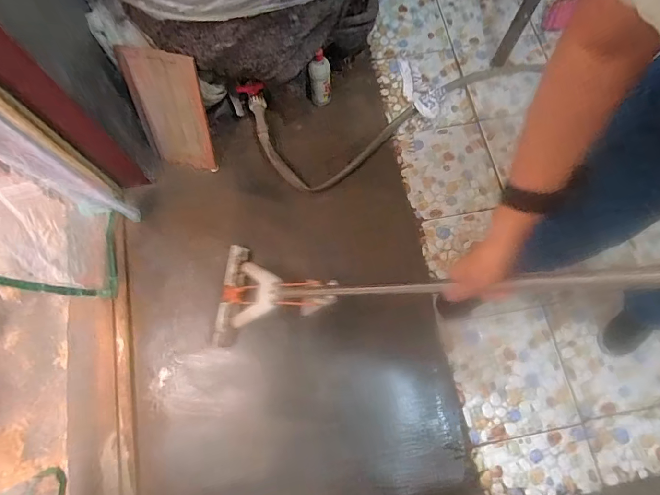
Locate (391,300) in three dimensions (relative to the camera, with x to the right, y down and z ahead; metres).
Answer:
(0.162, 0.138, 0.998)

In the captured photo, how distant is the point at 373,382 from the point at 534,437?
1.317 feet

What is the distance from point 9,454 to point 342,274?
3.088 feet

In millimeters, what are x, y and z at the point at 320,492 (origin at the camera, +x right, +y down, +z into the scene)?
(-22, 564, 876)

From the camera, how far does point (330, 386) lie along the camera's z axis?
964 mm

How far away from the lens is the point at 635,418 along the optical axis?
93.4 centimetres

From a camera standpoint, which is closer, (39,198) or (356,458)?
(356,458)

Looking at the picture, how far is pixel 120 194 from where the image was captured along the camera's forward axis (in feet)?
3.453

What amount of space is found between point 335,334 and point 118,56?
2.846ft

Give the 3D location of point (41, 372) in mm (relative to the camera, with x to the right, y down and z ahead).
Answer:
(-762, 330, 1005)

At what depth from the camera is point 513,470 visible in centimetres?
89.5

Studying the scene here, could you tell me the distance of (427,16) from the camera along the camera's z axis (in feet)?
4.309

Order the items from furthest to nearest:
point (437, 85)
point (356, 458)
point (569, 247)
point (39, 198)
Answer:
point (437, 85), point (39, 198), point (356, 458), point (569, 247)

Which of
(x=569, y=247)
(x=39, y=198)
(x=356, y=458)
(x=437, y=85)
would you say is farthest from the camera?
(x=437, y=85)

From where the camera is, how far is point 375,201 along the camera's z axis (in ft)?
3.696

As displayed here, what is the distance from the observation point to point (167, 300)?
1066mm

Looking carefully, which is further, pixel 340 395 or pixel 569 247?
pixel 340 395

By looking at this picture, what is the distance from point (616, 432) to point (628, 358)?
18.5cm

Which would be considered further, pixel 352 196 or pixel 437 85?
pixel 437 85

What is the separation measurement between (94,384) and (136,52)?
823 mm

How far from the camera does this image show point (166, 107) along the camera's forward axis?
1.014 meters

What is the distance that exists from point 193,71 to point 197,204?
38.1 cm

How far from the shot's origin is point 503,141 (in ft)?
3.851
